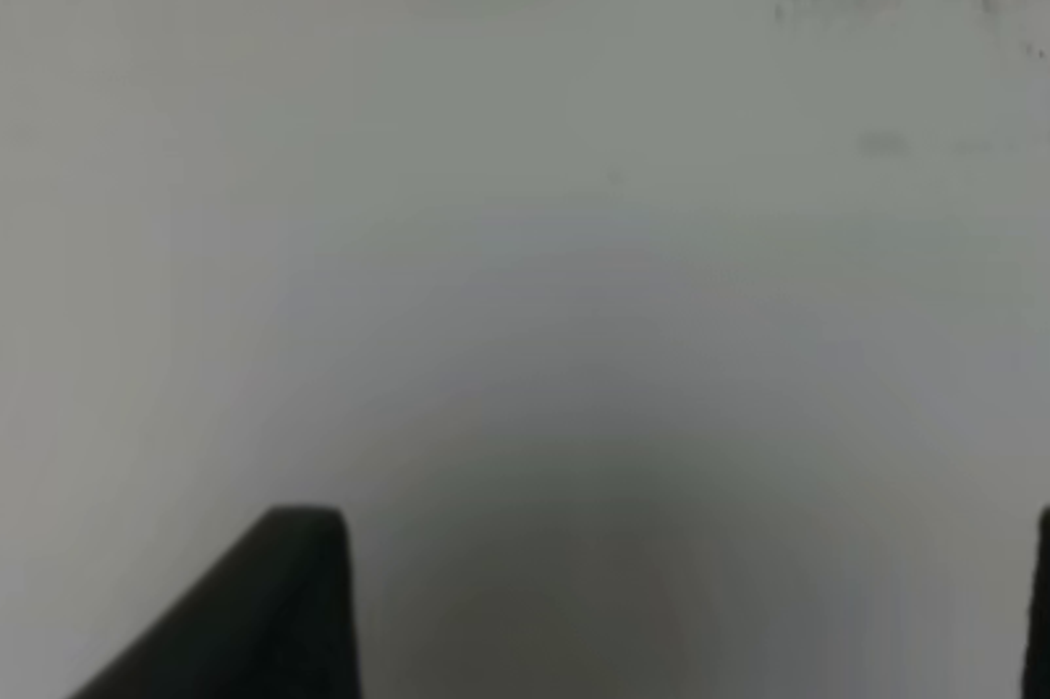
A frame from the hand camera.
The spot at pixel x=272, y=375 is 0.0 inches above the table.
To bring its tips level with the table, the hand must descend 7.7 inches.
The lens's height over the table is 12.4 inches.
